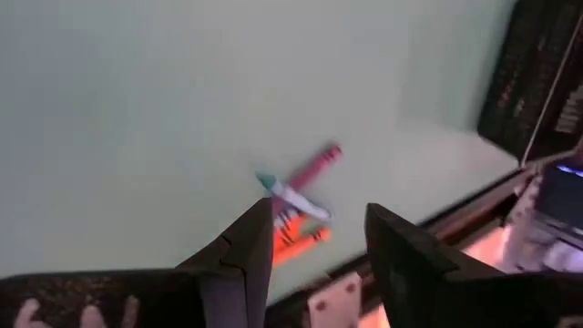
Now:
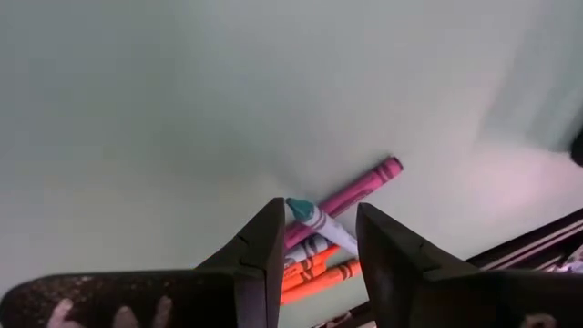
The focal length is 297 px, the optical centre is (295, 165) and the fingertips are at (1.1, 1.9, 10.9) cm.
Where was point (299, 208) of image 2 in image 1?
[267, 181]
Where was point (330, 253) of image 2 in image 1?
[301, 220]
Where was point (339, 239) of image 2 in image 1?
[303, 206]
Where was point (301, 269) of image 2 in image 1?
[282, 234]
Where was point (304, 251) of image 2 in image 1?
[281, 218]
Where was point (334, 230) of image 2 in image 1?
[299, 199]
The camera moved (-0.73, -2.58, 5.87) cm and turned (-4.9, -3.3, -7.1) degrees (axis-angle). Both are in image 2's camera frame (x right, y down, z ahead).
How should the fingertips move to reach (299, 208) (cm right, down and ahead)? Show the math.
Match in image 1: (267, 181)
Lens distortion: small
Without the rotation = (267, 181) rotated by (4.9, 3.3, 7.1) degrees = (284, 153)
Parallax in y = 153 − 208 = -55 px
Pixels from centre = 153 − 165 = -12 px
Depth = (focal length × move down − pixels from centre × move ahead) ÷ parallax = (297 × (-2.58) − (-12) × 5.87) ÷ (-55) = (-766.26 − (-70.44)) ÷ (-55) = -695.82 ÷ (-55) = 12.7 cm
Right of the camera = (x − centre x) × depth ÷ focal length = (299 − 295) × 12.7 ÷ 297 = 0.2 cm
Down from the camera = (y − centre y) × depth ÷ focal length = (208 − 165) × 12.7 ÷ 297 = 1.8 cm
Offset = (right, down, depth) − fingertips = (0.2, 1.8, 12.7) − (1.1, 1.9, 10.9) = (-0.9, -0.1, 1.8) cm
Between the fingers? no
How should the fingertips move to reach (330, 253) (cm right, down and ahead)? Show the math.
Match in image 1: (301, 220)
Lens distortion: small
Without the rotation = (301, 220) rotated by (4.9, 3.3, 7.1) degrees = (313, 196)
Parallax in y = 196 − 253 = -57 px
Pixels from centre = 196 − 165 = 31 px
Depth = (focal length × move down − pixels from centre × move ahead) ÷ parallax = (297 × (-2.58) − 31 × 5.87) ÷ (-57) = (-766.26 − 181.97) ÷ (-57) = -948.23 ÷ (-57) = 16.6 cm
Right of the camera = (x − centre x) × depth ÷ focal length = (330 − 295) × 16.6 ÷ 297 = 2.0 cm
Down from the camera = (y − centre y) × depth ÷ focal length = (253 − 165) × 16.6 ÷ 297 = 4.9 cm
Offset = (right, down, depth) − fingertips = (2.0, 4.9, 16.6) − (1.1, 1.9, 10.9) = (0.9, 3.0, 5.7) cm
Between the fingers? no
